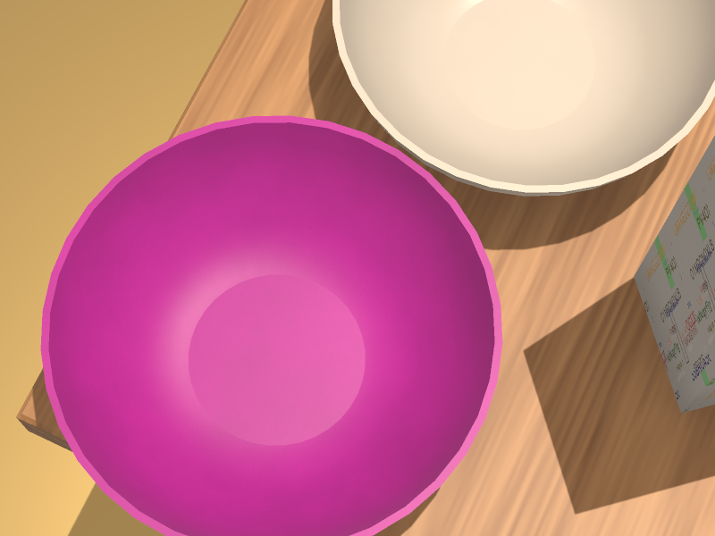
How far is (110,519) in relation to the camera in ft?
4.738

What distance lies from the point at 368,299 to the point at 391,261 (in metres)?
0.019

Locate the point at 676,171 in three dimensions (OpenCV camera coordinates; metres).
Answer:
(0.137, -0.042, 0.672)

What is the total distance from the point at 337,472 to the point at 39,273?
3.120 ft

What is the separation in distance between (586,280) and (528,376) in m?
0.049

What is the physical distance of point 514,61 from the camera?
26.88 inches

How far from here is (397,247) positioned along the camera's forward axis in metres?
0.640

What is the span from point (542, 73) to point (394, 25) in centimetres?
6.8

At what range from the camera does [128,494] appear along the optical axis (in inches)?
22.89

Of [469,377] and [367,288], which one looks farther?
[367,288]

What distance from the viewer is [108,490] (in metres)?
0.575

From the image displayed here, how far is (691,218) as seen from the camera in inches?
22.04

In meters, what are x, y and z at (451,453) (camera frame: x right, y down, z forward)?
(0.035, 0.069, 0.586)

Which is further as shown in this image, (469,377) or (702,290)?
(469,377)

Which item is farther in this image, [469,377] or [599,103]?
[599,103]

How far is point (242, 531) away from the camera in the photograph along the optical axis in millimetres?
590

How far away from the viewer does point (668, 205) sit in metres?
0.667
